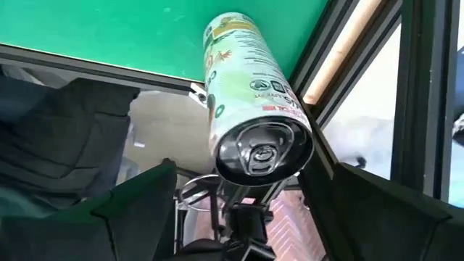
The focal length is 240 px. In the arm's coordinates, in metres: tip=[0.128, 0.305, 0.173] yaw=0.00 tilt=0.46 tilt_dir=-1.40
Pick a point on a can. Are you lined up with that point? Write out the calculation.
Can: pixel (262, 146)
Going straight down, the gripper lands at: (252, 141)
Gap right in the picture ≈ 0.006 m
Gap up in the picture ≈ -0.004 m
Picture right, in the arm's axes = (cos(yaw), sin(yaw)) = (cos(0.00), sin(0.00)) = (1.000, 0.000)
Picture up, in the arm's axes = (-sin(yaw), cos(yaw)) = (0.000, 1.000)
Move = gap right × picture right + gap up × picture up = 0.006 × (1.000, 0.000) + (-0.004) × (0.000, 1.000) = (0.006, -0.004) m
Target = tip + move = (0.128, 0.305) + (0.006, -0.004) = (0.134, 0.301) m
Distance to move = √(0.006² + (-0.004)²) = 0.007 m
Lined up (within 0.02 m)? 0.007 < 0.02, so yes
